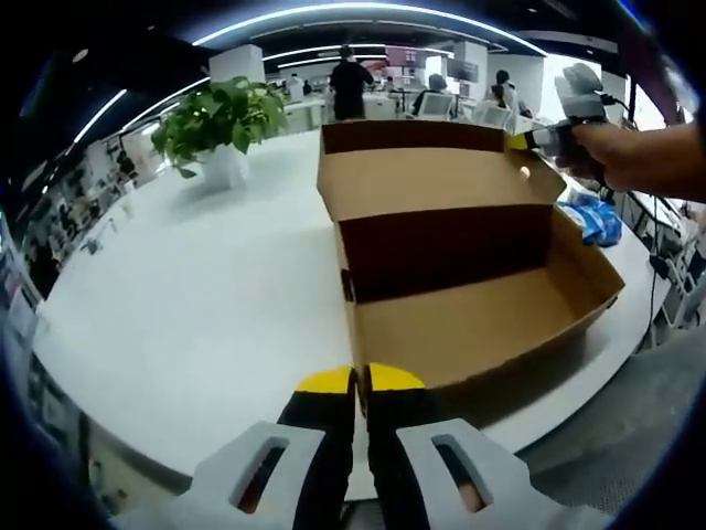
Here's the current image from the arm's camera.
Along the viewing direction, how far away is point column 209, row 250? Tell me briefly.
Point column 209, row 250 sits about 13.5 inches away.
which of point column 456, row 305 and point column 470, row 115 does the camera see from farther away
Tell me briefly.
The more distant is point column 470, row 115.
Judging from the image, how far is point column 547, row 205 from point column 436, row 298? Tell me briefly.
Just about 7.5 inches.
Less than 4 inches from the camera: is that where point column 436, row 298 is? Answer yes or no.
no
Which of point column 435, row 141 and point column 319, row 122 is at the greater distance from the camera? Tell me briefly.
Point column 319, row 122, it's more distant.
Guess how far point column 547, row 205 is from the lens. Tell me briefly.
Roughly 8.6 inches.
